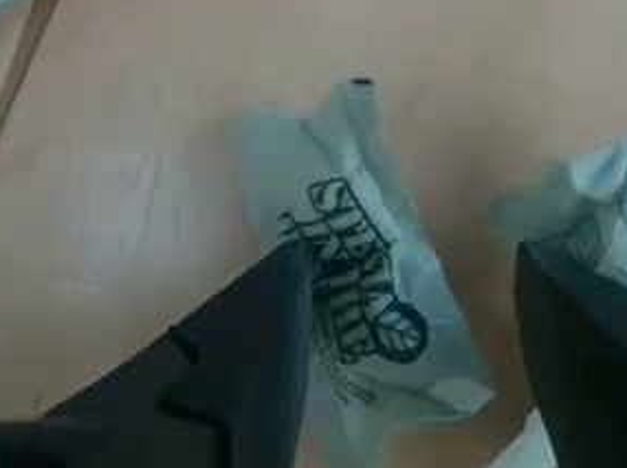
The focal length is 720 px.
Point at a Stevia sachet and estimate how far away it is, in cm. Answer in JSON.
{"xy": [361, 306], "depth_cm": 10.0}
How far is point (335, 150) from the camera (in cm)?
10.3
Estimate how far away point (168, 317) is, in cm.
10.8
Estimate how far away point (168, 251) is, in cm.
10.9
